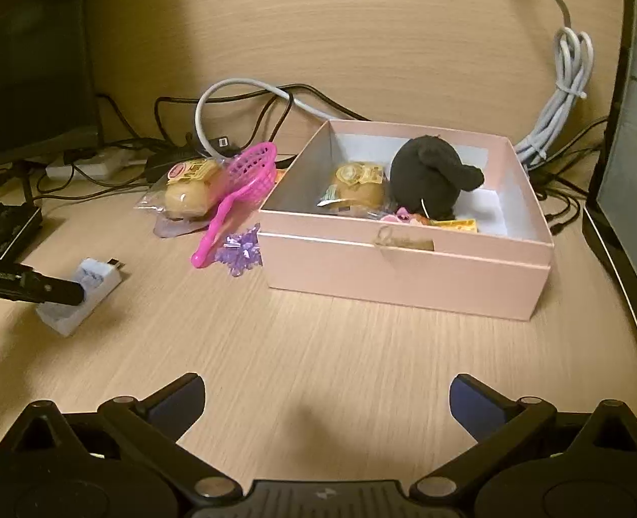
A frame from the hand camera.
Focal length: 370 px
> What's the distance from my viewpoint to the pink box at [405, 262] (mm)? No need to be exact.
233 mm.
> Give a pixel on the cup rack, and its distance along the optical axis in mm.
No cup rack visible.
> From this vantage point, how far off is the surface at [517, 115] (mm)? No need to be exact.
355 mm.
